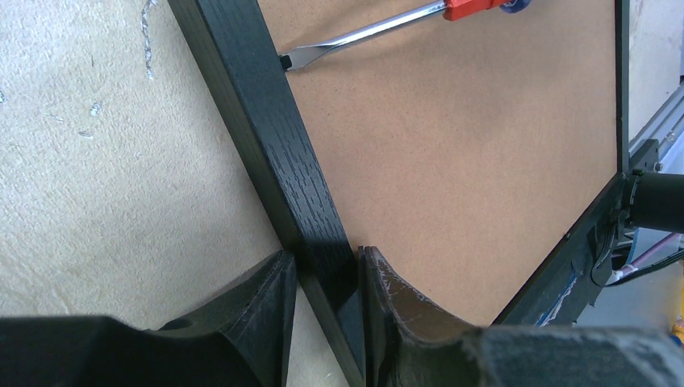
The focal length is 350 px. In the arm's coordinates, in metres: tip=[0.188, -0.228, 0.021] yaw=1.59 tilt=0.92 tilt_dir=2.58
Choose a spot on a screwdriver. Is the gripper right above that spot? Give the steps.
Screwdriver: at (298, 58)
Spot straight below the gripper: (329, 255)
Offset right in the image ≈ -0.020 m
Offset up in the image ≈ 0.075 m
Image right, in the arm's axes = (cos(yaw), sin(yaw)) = (cos(1.59), sin(1.59)) = (-0.019, 1.000)
Image up, in the arm's axes = (-sin(yaw), cos(yaw)) = (-1.000, -0.019)
Move = offset right * image right + offset up * image up = -0.020 * (-0.019, 1.000) + 0.075 * (-1.000, -0.019) = (-0.075, -0.021) m
New position = tip + move = (0.188, -0.228) + (-0.075, -0.021) = (0.113, -0.249) m
Distance to move = sqrt((-0.075)^2 + (-0.021)^2) = 0.078 m
Lined up (within 0.02 m)? 0.078 >= 0.02, so no
